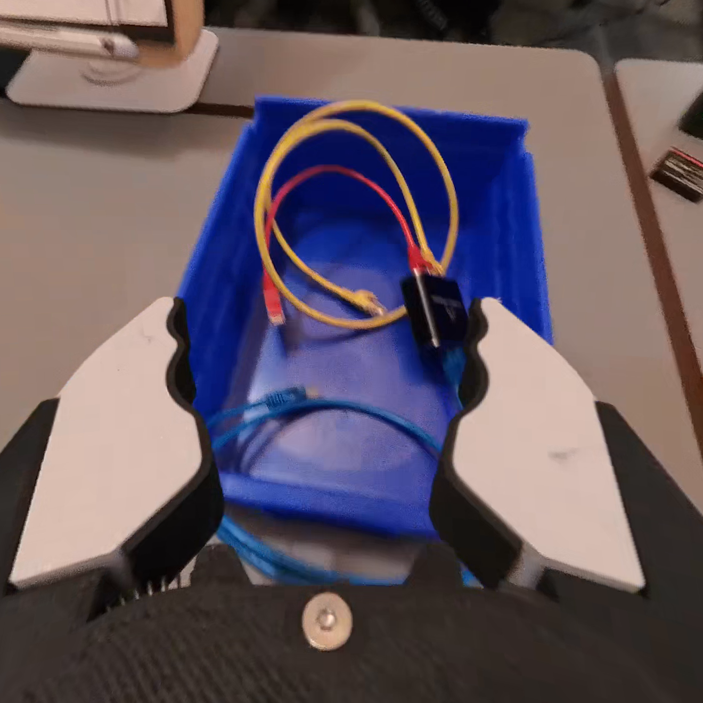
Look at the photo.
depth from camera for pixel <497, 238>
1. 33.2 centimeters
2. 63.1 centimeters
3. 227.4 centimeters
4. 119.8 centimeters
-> 1.
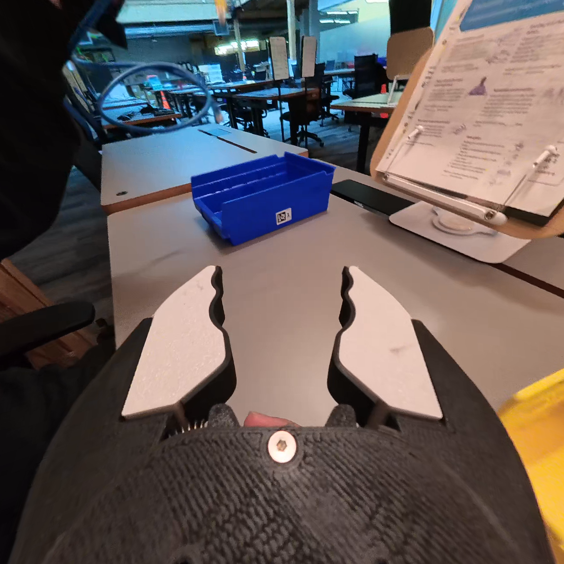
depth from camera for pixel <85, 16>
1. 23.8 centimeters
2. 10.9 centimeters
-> 1.
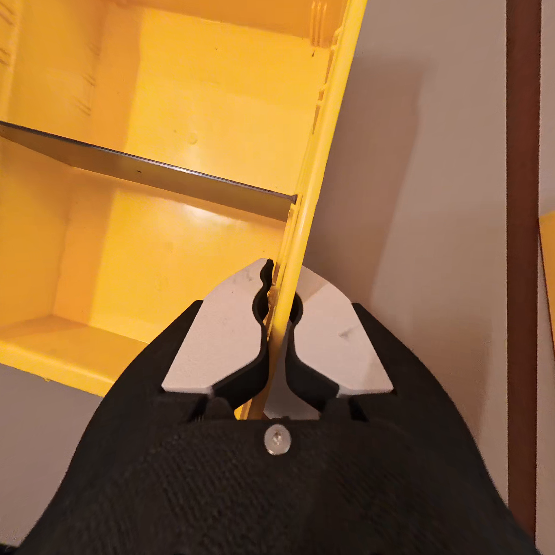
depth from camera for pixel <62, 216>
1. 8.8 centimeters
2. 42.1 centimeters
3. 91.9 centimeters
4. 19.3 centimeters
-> 4.
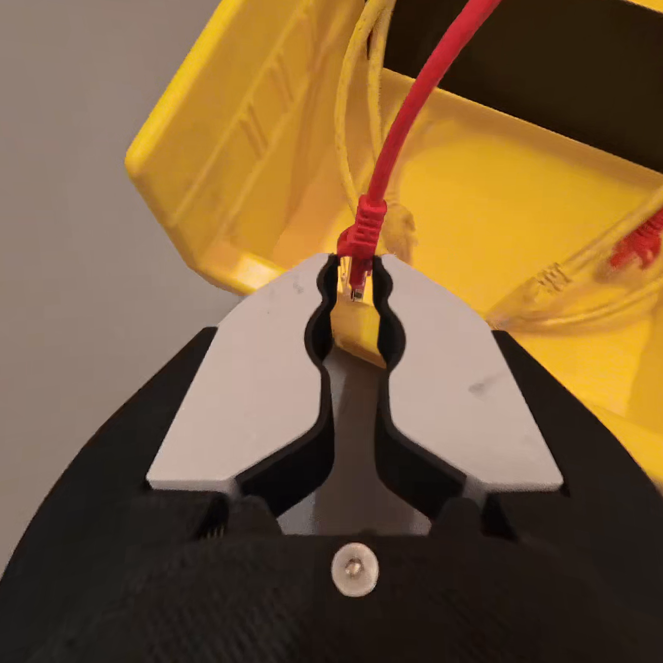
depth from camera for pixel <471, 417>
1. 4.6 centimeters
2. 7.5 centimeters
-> 2.
